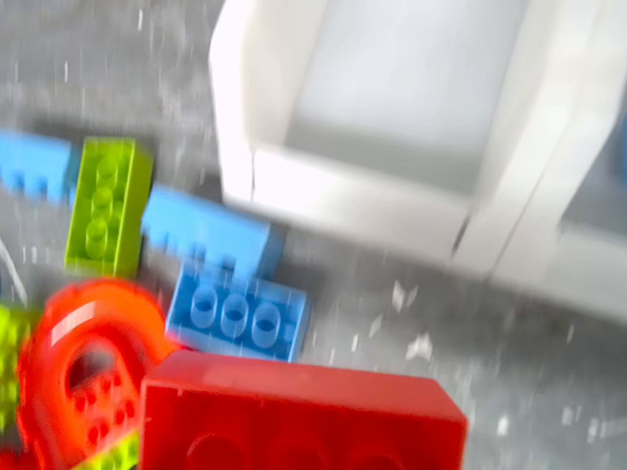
Where along the depth axis is the spot at pixel (397,310), counting from the camera (cm)?
About 19.6 cm.
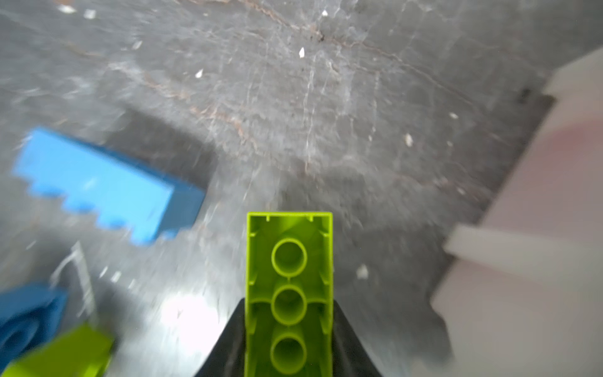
Where along the depth axis is the spot at pixel (485,304), counting from the camera (cm)?
About 7.8 cm.
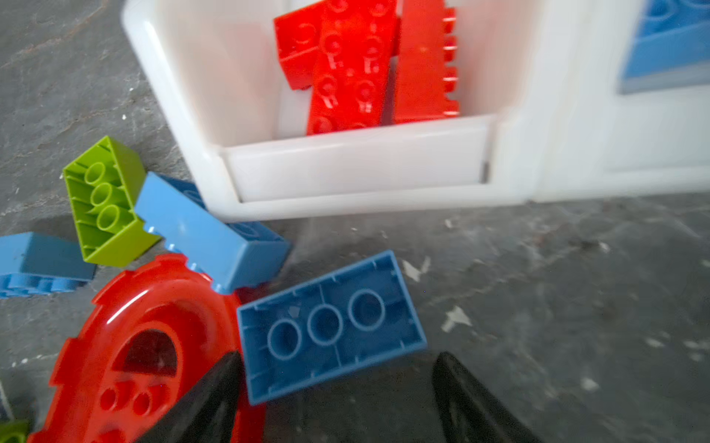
Where along the depth axis is the spot at pixel (500,185), counting from the camera (cm)?
About 8.0 cm.
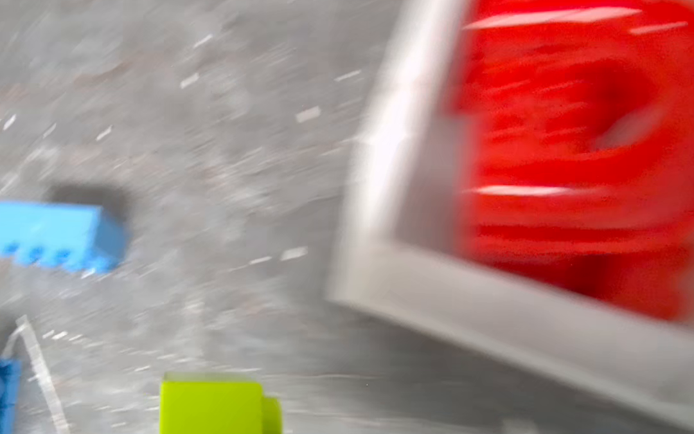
Where along the depth axis is the spot at pixel (4,257), counting from the camera (cm)?
About 20.7 cm.
